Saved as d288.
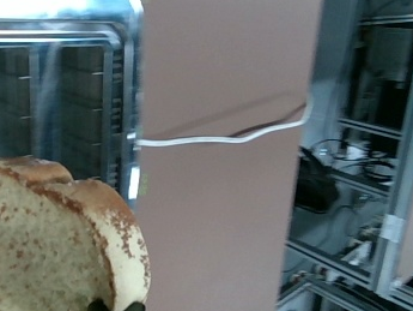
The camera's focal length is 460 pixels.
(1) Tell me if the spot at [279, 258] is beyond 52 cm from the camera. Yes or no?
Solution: yes
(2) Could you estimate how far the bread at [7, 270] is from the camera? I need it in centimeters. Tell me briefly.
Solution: Roughly 17.2 cm from the viewpoint.
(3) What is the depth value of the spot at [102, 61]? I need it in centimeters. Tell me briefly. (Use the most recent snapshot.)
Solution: 29.4 cm, roughly.
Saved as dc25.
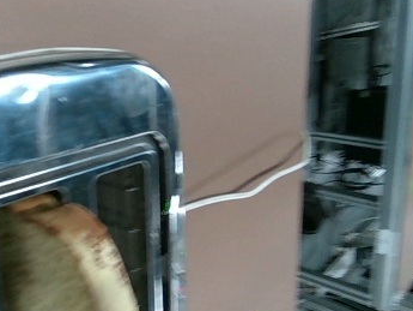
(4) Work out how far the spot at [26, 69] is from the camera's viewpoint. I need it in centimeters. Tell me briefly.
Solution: Roughly 17.7 cm.
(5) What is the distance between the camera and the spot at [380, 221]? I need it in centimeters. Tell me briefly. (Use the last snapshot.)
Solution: Depth: 143.1 cm.
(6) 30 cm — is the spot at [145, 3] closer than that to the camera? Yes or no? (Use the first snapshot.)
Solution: no
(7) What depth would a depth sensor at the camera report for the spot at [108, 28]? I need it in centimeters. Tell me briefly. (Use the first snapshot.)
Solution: It's 28.3 cm away.
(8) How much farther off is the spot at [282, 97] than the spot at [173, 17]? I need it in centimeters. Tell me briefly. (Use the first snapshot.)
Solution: Approximately 21.0 cm.
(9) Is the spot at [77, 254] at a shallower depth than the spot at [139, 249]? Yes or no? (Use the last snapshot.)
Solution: yes
